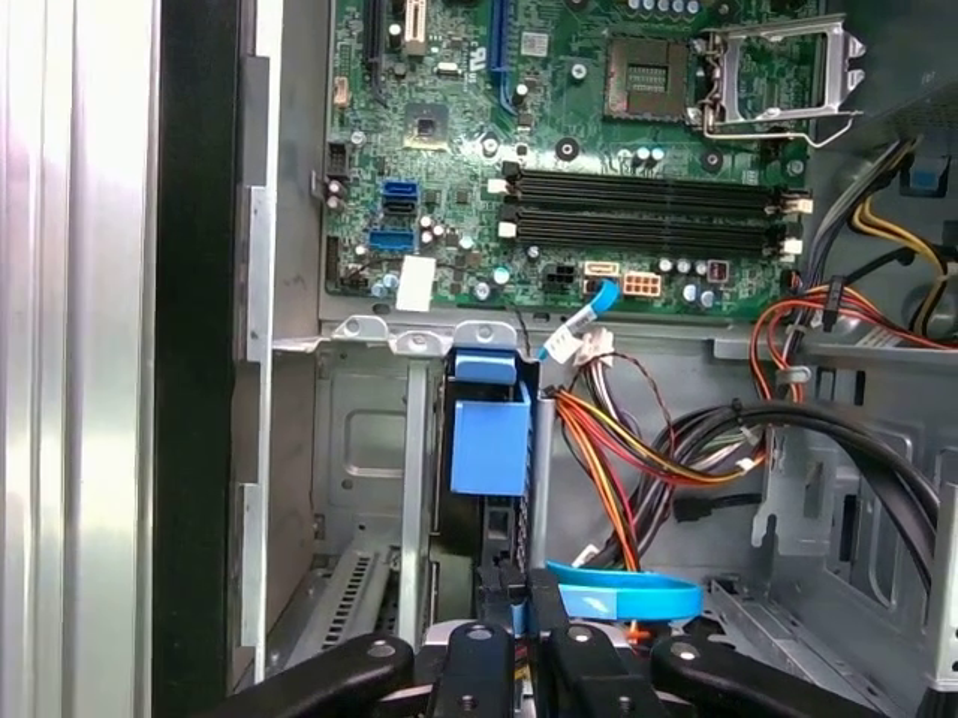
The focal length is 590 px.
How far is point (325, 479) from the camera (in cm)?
32.3
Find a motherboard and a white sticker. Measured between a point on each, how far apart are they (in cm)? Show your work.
Motherboard: pixel (517, 142), depth: about 30.3 cm
White sticker: pixel (413, 295), depth: about 24.3 cm
Gap in the image plane: about 9.7 cm
Depth gap = 30.3 - 24.3 = 6.0 cm
Straight-line distance = sqrt(gap in the image plane^2 + depth gap^2) = sqrt(9.7^2 + 6.0^2) = 11.4 cm
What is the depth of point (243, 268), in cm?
15.1
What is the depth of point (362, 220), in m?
0.30
